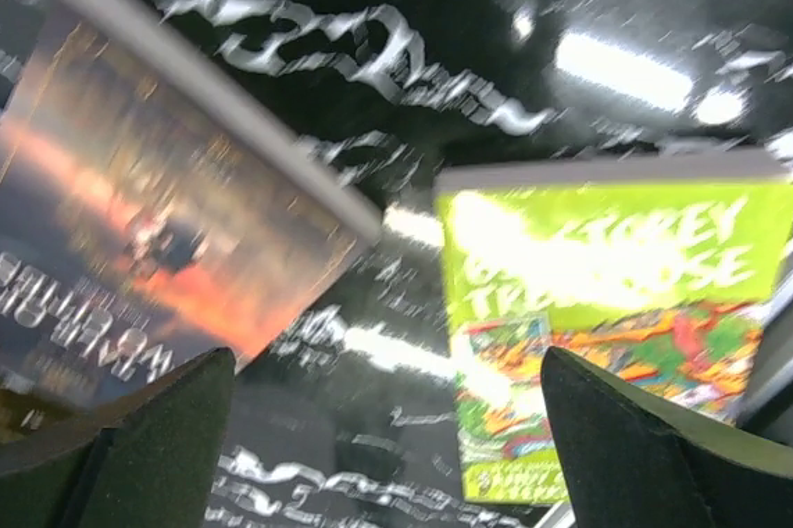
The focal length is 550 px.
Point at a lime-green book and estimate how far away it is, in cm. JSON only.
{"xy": [638, 263], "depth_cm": 21.7}
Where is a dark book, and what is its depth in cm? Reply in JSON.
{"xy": [146, 225], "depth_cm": 24.1}
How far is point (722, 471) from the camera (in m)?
0.070
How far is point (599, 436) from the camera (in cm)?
11.0
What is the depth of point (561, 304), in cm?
23.5
